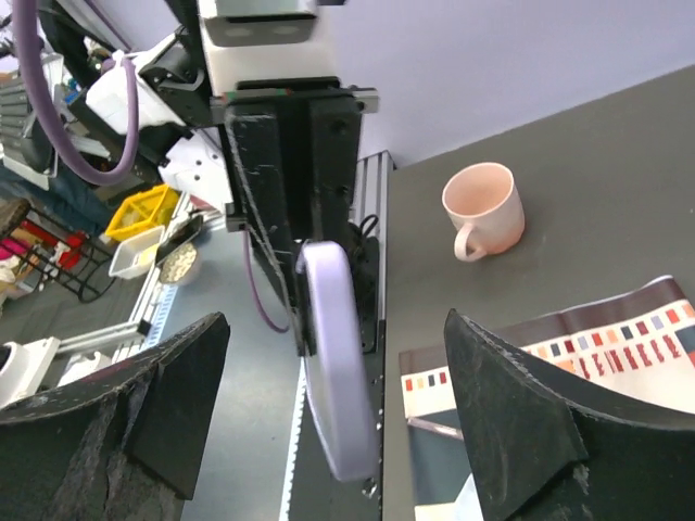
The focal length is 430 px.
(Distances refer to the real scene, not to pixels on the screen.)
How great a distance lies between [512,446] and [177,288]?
34.29 inches

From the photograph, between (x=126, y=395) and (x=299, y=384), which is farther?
(x=299, y=384)

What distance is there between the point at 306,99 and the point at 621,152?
53.1 centimetres

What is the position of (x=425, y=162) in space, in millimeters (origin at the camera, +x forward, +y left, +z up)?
(735, -134, 176)

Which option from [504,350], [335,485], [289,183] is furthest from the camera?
[335,485]

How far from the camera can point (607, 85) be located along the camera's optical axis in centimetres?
65.0

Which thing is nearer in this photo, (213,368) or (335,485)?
(213,368)

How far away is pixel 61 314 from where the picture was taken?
9.480 ft

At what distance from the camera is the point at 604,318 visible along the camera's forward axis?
17.63 inches

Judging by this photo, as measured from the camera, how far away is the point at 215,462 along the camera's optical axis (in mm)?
581

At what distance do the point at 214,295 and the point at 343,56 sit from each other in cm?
47.4

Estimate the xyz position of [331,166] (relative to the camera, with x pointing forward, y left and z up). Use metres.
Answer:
(0.200, 0.007, 0.046)

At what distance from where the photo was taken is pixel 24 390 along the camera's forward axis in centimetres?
83.9

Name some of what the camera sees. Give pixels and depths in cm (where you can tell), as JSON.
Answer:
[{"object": "pink mug", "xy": [483, 206]}, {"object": "phone", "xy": [337, 359], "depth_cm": 12.2}]

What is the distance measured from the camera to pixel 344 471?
0.395ft

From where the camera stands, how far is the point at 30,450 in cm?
5.4

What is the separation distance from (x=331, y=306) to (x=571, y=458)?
72mm

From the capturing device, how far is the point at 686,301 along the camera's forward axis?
409 millimetres
